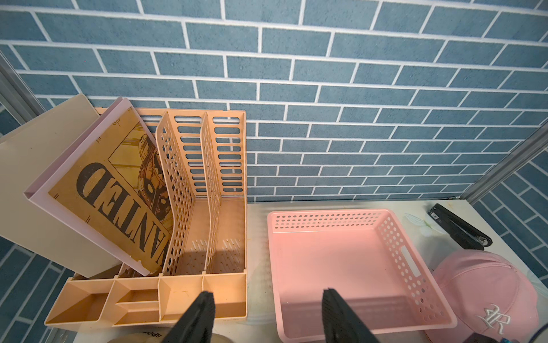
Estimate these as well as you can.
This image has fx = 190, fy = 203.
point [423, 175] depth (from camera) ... 24 inches
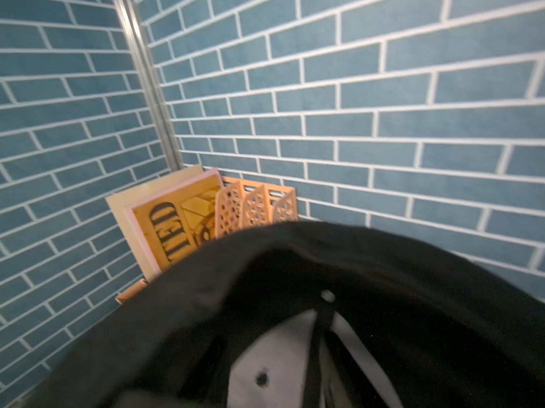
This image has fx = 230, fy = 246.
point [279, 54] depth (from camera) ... 16 inches
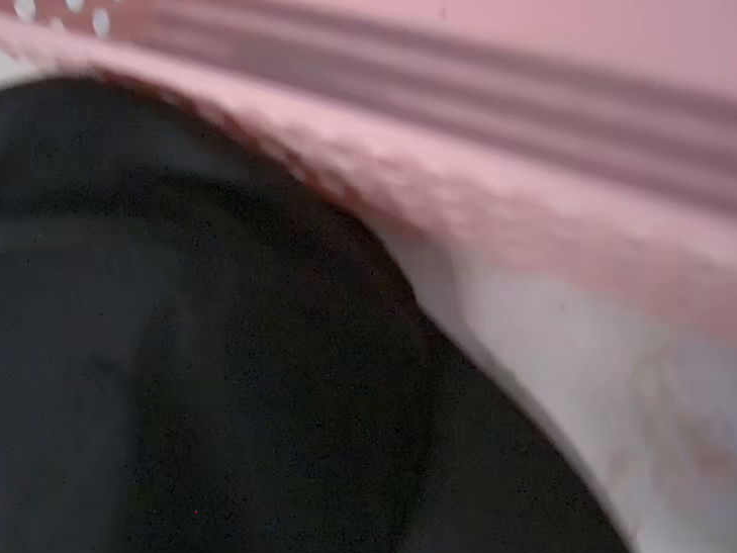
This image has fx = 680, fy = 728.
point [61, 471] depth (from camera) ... 5 inches
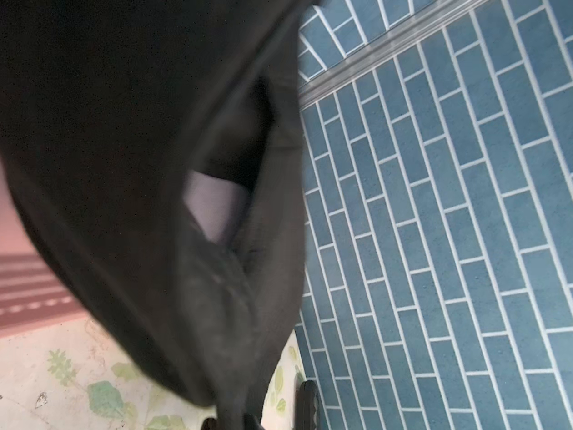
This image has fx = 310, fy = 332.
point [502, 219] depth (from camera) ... 24 inches
